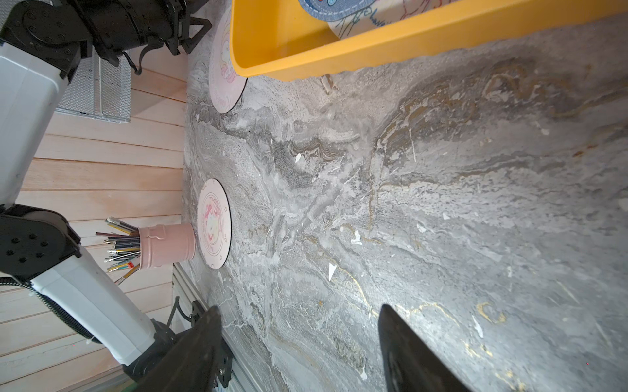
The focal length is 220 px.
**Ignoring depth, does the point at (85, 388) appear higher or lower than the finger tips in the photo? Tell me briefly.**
The point at (85, 388) is lower in the photo.

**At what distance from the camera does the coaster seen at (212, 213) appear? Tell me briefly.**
Estimated at 482 millimetres.

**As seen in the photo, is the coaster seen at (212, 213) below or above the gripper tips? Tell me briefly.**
The coaster seen at (212, 213) appears above the gripper tips in the photo.

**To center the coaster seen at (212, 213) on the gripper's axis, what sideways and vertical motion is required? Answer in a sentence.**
It's 202 millimetres to the left and 163 millimetres down.

